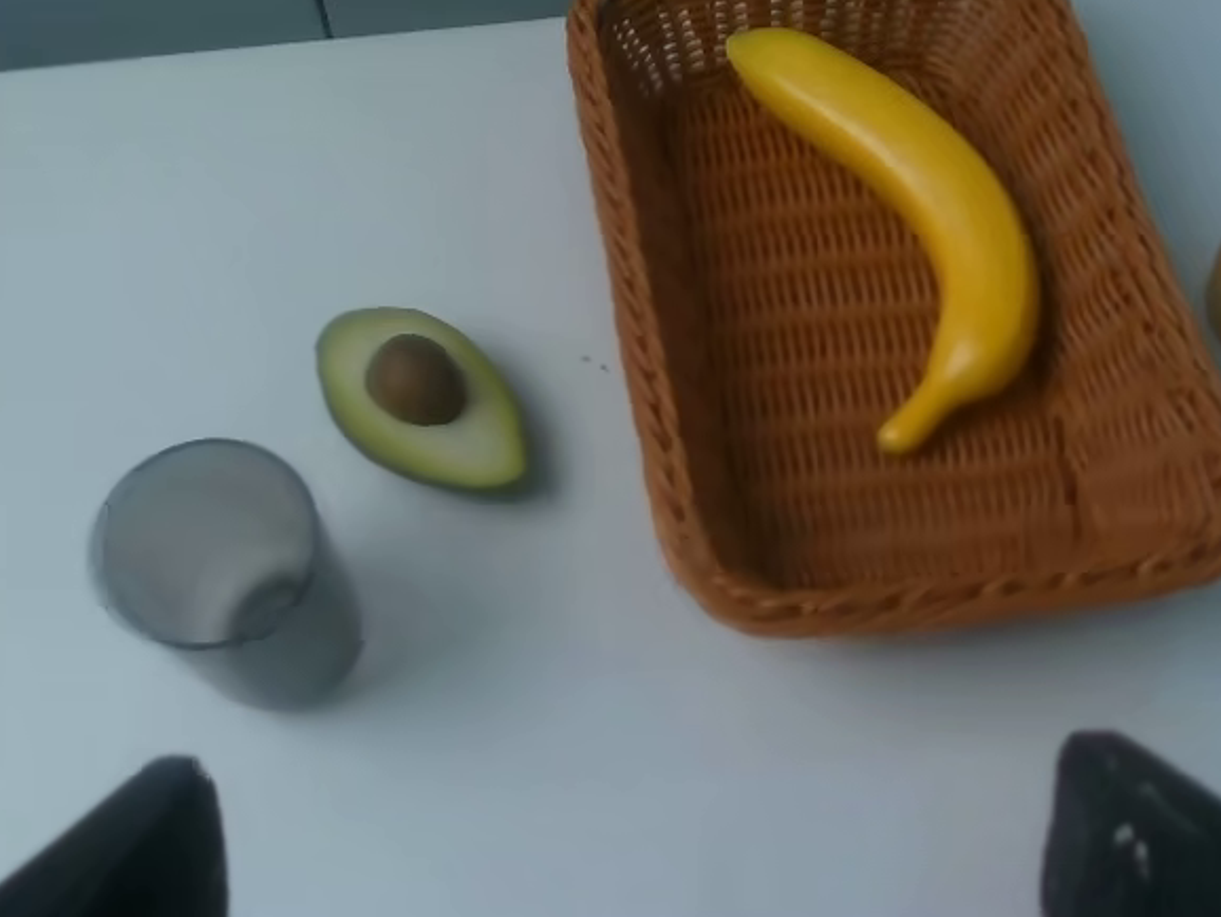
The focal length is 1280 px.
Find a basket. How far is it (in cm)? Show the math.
Location: (658, 417)
Edges: (618, 327), (1154, 230)
Size in pixels = √((1154 − 618)² + (327 − 230)²) = 545 px
True size ≈ 19.4 cm
Distance = focal length × true size ÷ size in pixels = 1280 × 19.4 ÷ 545 = 45.6 cm
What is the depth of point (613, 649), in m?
0.479
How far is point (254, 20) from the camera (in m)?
0.660
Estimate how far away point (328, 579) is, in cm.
42.5
